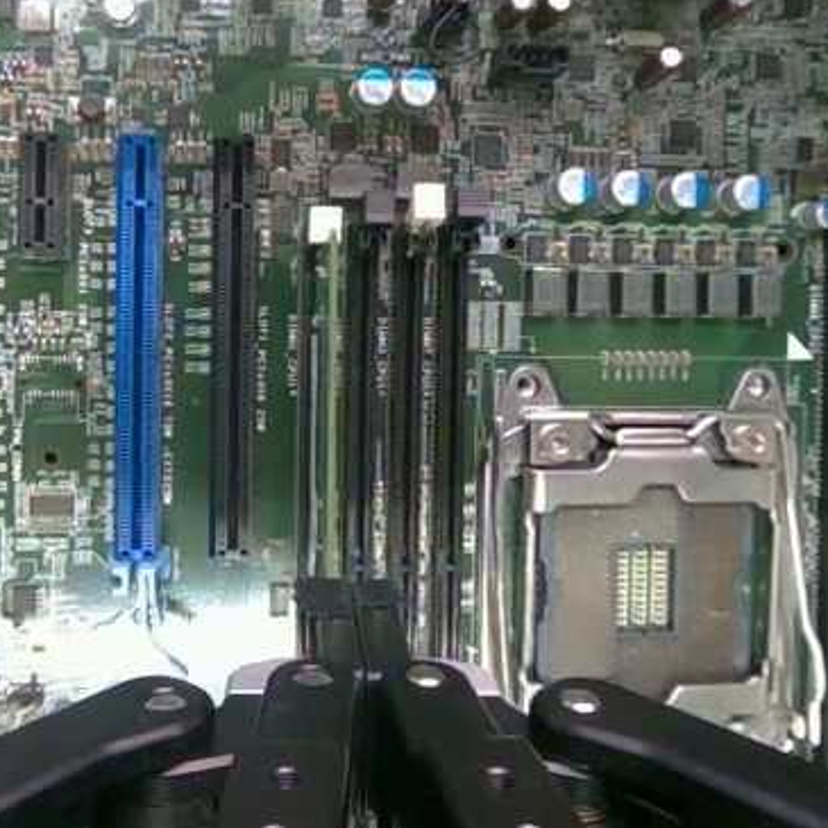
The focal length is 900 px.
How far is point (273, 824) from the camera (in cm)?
7.5
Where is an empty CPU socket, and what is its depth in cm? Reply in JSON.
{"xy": [645, 568], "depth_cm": 20.6}
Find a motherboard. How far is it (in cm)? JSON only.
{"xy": [157, 341], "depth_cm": 19.6}
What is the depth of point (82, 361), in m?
0.197
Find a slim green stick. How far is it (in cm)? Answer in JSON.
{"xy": [330, 384], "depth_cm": 20.0}
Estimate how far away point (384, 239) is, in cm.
18.9
